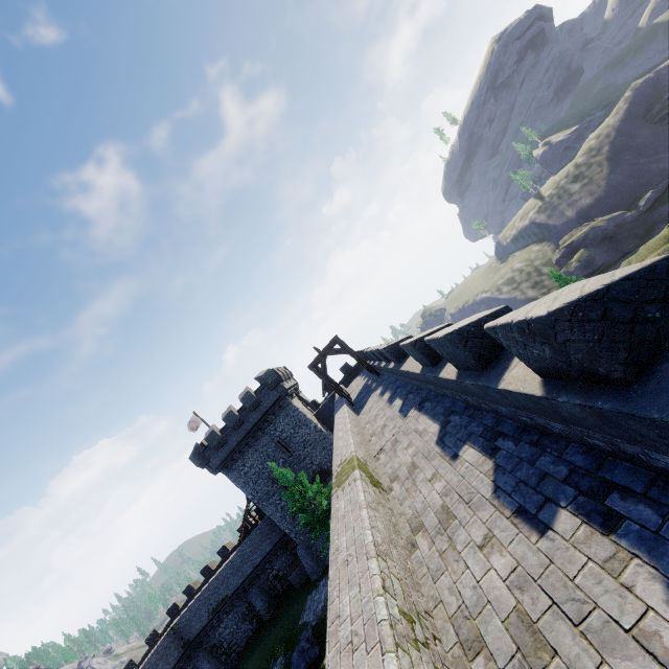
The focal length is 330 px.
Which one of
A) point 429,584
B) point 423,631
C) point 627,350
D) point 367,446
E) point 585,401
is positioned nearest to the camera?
point 627,350

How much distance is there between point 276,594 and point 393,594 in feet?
135

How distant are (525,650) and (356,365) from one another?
118ft

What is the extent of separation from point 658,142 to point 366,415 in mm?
103437

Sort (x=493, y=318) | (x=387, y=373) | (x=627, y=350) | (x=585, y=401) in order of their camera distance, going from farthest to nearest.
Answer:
1. (x=387, y=373)
2. (x=493, y=318)
3. (x=585, y=401)
4. (x=627, y=350)

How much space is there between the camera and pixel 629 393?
2.97 metres

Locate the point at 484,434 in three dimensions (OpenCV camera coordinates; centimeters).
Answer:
(300, 200, 669)

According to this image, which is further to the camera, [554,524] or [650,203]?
[650,203]

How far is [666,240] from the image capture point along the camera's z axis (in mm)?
44312

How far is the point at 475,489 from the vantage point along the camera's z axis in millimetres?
5641

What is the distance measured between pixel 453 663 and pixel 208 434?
107 ft

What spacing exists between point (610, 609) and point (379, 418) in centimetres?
1198

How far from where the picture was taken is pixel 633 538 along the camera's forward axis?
3133 millimetres

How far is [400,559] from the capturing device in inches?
208

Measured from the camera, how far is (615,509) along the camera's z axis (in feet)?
11.5

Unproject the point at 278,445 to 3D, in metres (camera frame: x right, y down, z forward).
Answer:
(-5.60, 11.14, 33.47)

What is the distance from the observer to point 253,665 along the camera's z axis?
29.4 m

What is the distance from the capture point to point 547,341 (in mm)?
3439

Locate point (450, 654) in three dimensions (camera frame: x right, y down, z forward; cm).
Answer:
(132, 367, 384)

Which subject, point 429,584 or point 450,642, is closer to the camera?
point 450,642

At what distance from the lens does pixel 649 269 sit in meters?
3.10

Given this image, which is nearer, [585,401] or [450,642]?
[585,401]

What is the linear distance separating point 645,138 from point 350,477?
110m
